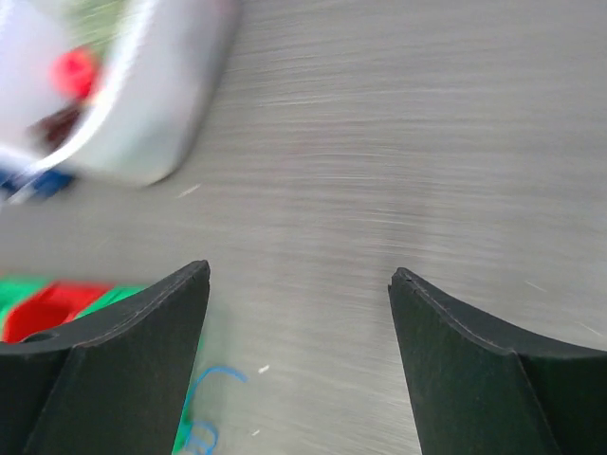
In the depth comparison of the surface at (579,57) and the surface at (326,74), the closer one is the surface at (579,57).
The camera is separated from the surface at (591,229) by 11.6 in.
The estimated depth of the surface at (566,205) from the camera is 12.0 in.
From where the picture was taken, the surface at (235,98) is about 18.7 in away.
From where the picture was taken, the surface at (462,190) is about 13.5 in away.
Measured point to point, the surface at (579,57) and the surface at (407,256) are 9.1 in apart.
